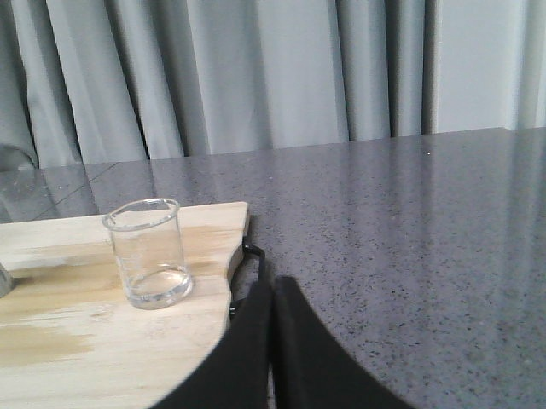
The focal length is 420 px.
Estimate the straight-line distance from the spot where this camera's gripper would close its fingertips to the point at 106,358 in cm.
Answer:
16.1

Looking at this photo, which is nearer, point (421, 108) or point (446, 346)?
point (446, 346)

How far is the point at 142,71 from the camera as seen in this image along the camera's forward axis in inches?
27.87

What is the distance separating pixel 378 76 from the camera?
69.7 cm

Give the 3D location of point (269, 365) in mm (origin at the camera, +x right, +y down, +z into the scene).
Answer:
(-1, 31, 78)

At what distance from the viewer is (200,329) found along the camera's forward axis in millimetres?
249

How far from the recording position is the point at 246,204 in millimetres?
441

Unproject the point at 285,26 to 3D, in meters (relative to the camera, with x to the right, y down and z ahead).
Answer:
(0.015, -0.275, 0.683)

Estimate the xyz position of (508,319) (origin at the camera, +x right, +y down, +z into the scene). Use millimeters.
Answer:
(141, 76, 256)

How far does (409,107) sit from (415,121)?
28 mm

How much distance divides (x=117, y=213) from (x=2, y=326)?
10.2cm

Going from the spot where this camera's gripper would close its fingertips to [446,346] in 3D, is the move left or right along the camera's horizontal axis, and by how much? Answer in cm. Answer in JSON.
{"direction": "right", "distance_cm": 9.6}

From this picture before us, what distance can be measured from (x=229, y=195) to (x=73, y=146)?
0.398 meters

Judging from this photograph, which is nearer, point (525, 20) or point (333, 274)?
point (333, 274)

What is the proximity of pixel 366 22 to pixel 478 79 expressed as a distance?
0.680 ft

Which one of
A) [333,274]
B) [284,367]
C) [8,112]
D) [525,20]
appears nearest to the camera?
[284,367]

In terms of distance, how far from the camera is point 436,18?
662 mm

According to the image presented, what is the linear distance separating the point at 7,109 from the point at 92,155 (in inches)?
6.23

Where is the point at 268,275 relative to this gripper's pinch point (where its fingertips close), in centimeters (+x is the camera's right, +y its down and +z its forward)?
(-0.7, 3.2, 21.8)

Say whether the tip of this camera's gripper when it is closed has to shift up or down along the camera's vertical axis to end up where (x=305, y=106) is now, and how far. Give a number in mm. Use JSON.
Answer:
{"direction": "up", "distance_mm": 187}

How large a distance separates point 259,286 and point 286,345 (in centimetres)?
2.7

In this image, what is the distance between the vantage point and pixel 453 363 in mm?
228

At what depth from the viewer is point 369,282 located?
1.020 ft

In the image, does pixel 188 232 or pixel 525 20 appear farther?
pixel 525 20

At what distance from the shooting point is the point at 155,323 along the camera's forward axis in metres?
0.259

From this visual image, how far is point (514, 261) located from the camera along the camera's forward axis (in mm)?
319

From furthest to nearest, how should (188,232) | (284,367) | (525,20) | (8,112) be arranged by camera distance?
(8,112), (525,20), (188,232), (284,367)
